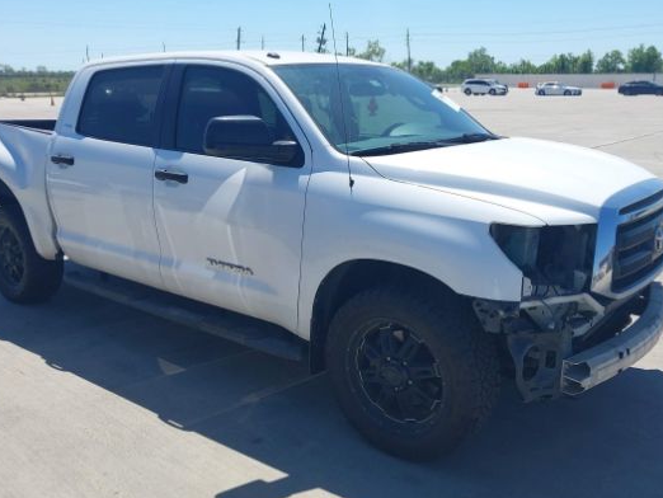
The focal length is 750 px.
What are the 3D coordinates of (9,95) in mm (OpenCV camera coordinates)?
(-23727, -11274, 55339)

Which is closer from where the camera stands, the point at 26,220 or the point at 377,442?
the point at 377,442

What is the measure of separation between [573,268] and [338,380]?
1.32 meters

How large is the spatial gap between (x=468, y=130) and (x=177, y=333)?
8.48 feet

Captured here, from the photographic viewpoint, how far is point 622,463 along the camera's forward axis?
12.3ft

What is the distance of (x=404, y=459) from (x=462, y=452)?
33 centimetres

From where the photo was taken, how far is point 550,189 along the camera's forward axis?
11.2 ft

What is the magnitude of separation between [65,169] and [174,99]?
1.13 meters

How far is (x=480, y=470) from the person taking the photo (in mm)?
3673

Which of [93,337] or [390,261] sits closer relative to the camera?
[390,261]

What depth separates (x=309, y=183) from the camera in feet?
12.7

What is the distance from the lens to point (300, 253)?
3.92 m

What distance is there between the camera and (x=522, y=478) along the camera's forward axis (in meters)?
3.60

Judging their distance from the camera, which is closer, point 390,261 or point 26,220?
point 390,261

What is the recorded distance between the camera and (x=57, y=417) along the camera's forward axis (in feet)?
13.9

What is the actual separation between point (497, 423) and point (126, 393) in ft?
7.28

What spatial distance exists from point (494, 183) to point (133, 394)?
2535mm

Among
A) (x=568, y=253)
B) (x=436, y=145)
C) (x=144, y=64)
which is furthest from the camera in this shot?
(x=144, y=64)

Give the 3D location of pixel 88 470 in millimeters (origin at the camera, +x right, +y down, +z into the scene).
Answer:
(-1203, 1096, 3674)

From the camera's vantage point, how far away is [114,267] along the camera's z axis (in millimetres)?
5150

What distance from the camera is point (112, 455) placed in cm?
382

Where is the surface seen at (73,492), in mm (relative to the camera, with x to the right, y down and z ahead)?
(-1213, 1141, 3483)

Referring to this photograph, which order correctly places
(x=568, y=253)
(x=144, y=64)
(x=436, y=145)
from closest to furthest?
(x=568, y=253) → (x=436, y=145) → (x=144, y=64)
